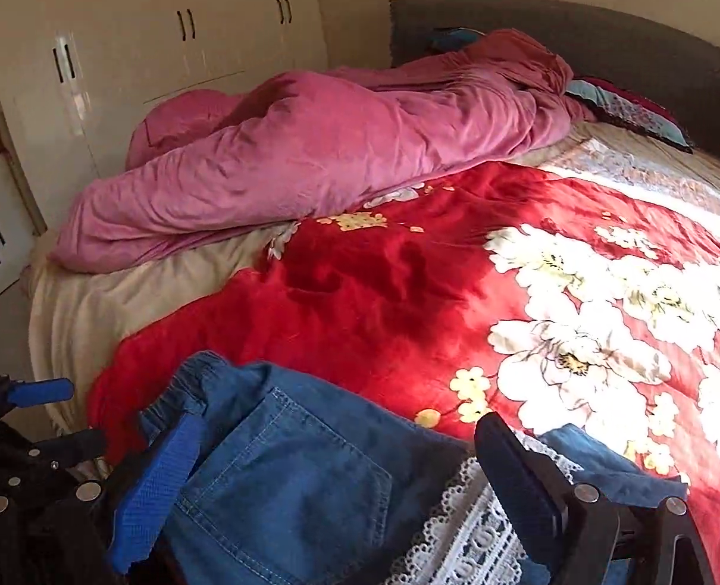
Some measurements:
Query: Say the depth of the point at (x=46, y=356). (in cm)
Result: 39.0cm from the camera.
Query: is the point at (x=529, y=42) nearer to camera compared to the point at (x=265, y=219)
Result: No
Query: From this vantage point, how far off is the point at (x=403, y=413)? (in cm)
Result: 25.0cm from the camera.
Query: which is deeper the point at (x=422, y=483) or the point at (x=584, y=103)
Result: Probably the point at (x=584, y=103).
